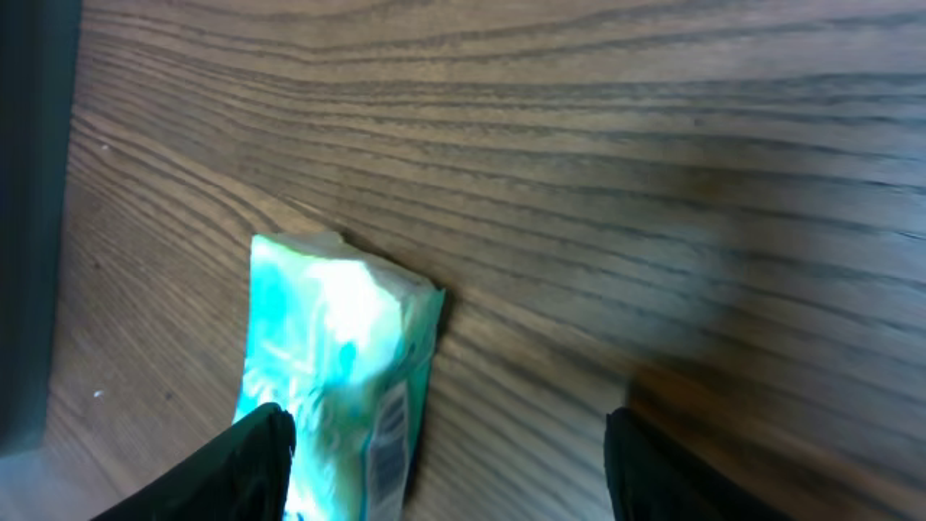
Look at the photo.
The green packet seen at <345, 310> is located 1.4 in from the end effector's fingertips.
